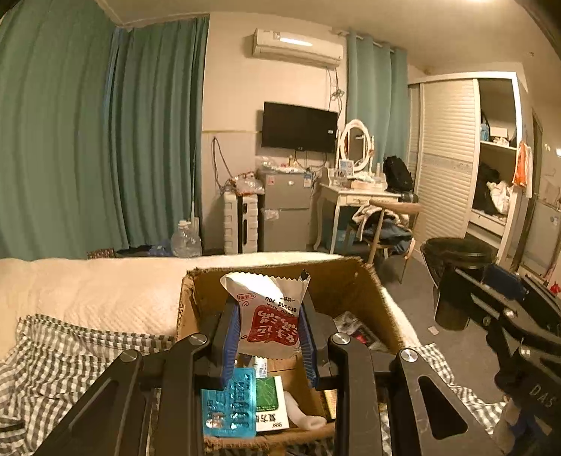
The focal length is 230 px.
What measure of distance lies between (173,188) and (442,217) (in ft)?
8.242

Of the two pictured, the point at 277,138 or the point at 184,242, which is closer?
the point at 184,242

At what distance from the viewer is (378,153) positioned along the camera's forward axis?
6.963ft

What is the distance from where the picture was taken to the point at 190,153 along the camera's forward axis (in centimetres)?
185.1

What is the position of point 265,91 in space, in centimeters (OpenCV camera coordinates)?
(-11.7, -121.3, 178.9)

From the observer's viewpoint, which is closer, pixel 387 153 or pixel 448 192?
pixel 448 192

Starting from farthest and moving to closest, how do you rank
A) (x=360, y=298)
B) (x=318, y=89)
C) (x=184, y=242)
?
1. (x=318, y=89)
2. (x=184, y=242)
3. (x=360, y=298)

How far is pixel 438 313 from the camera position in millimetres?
111

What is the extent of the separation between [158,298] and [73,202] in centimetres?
137.4

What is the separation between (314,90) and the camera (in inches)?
73.69

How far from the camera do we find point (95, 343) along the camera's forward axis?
24.9cm

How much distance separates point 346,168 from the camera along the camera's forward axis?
203.9 cm

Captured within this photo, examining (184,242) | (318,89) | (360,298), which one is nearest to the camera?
(360,298)

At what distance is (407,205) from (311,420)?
1.540 meters

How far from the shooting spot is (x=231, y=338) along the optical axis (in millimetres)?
87

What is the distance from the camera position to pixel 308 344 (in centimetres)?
8.3

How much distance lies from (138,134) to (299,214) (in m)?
1.577

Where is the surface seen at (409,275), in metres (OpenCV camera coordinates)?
(1.186, 0.424, 1.842)

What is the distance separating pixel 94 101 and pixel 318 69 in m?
2.004

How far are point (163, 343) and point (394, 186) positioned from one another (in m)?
2.302

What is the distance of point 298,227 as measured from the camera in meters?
1.907

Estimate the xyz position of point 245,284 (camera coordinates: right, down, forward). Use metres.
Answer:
(-0.016, 0.026, 0.104)
